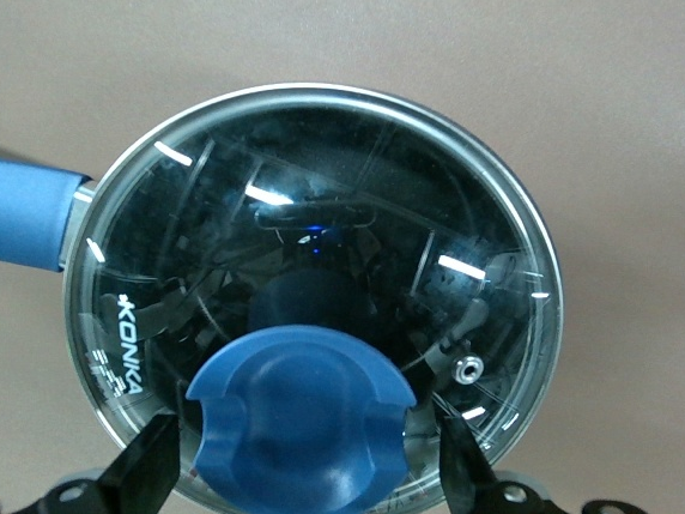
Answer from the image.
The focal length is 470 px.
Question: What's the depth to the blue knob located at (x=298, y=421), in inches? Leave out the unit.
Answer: 5.2

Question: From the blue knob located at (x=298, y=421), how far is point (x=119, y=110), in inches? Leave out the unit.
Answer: 6.9

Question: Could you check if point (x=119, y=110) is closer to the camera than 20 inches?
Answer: Yes.

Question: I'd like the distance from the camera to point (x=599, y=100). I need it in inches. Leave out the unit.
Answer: 8.5

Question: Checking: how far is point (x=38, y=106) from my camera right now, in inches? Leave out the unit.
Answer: 8.7

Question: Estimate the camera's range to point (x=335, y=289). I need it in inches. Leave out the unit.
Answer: 5.9

